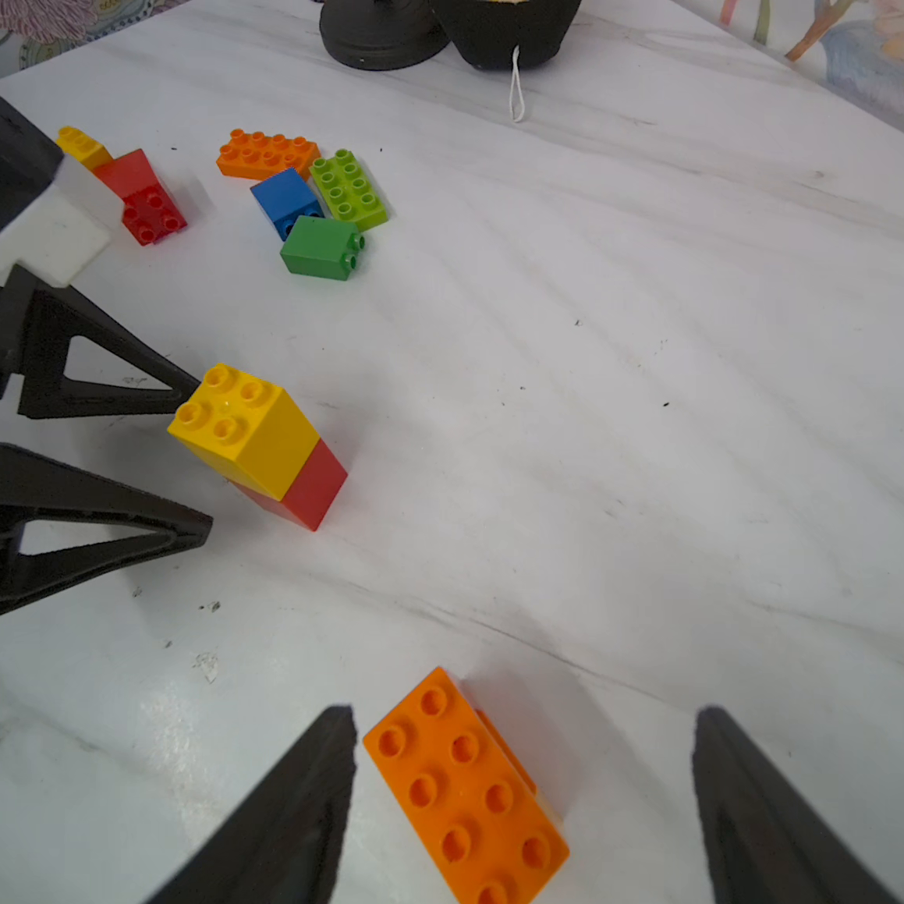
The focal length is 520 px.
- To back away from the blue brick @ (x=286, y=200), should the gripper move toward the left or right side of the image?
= right
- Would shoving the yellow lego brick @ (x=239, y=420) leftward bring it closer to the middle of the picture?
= no
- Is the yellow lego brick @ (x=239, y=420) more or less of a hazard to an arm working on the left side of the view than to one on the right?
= more
